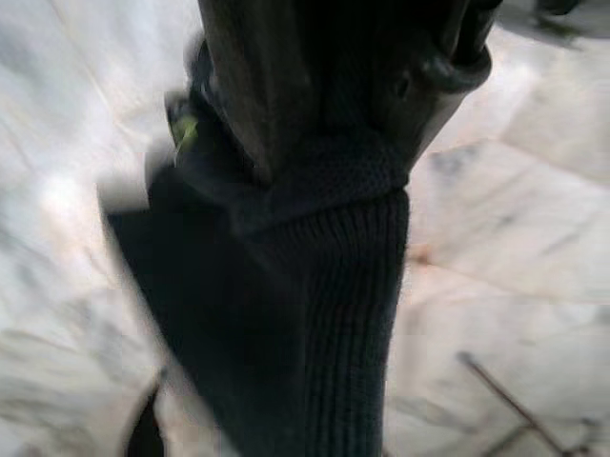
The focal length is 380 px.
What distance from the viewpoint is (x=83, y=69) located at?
626 millimetres

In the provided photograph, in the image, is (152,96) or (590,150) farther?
(590,150)

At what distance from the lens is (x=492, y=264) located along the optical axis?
0.925 meters

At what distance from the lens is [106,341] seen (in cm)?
86.9

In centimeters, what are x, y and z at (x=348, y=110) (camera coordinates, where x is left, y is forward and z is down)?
(-0.7, 6.3, -2.1)

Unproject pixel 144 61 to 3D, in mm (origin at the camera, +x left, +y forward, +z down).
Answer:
(268, 635, -292)

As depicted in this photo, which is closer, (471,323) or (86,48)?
(86,48)

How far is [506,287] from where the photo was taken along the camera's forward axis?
960 mm

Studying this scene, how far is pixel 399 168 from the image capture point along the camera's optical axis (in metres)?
0.064

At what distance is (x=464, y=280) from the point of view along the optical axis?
3.057 ft

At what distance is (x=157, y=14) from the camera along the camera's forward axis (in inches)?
24.08

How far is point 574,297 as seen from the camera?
3.306ft

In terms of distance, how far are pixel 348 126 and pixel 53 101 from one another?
0.747 m

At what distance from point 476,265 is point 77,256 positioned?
2.942ft

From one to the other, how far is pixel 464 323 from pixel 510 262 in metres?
0.195

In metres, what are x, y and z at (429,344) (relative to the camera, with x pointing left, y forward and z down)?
(-0.331, 0.997, 0.289)

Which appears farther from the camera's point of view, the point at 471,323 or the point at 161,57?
the point at 471,323

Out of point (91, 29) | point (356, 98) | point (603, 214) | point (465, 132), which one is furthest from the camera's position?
point (603, 214)

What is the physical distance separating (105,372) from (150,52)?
2.386 feet

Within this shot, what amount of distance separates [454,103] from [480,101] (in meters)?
0.775

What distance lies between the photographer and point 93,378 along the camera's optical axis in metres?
0.908

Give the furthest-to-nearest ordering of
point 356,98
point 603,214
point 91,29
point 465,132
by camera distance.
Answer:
point 603,214 → point 465,132 → point 91,29 → point 356,98

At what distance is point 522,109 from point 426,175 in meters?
0.228
